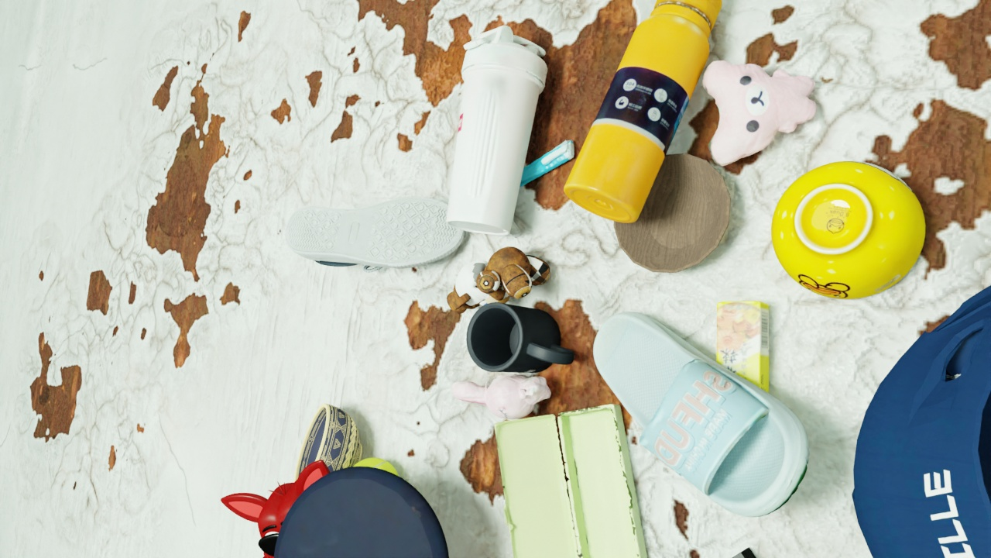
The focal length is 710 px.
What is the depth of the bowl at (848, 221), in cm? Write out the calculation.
Edges: (771, 229), (925, 229)
True size across the view ≈ 12.8 cm
Size in the image = 925 - 771 = 154 px
Depth = focal length · true size / size in the image = 710 · 12.8 / 154 = 59.0 cm
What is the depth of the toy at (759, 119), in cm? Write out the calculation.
Edges: (702, 84), (814, 84)
True size across the view ≈ 10.2 cm
Size in the image = 814 - 702 = 112 px
Depth = focal length · true size / size in the image = 710 · 10.2 / 112 = 64.7 cm
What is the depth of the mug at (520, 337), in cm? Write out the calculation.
Edges: (468, 351), (573, 351)
True size across the view ≈ 11.0 cm
Size in the image = 573 - 468 = 105 px
Depth = focal length · true size / size in the image = 710 · 11.0 / 105 = 74.4 cm
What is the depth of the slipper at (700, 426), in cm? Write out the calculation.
Edges: (595, 335), (797, 488)
True size across the view ≈ 22.2 cm
Size in the image = √((797 - 595)² + (488 - 335)²) = 253 px
Depth = focal length · true size / size in the image = 710 · 22.2 / 253 = 62.3 cm
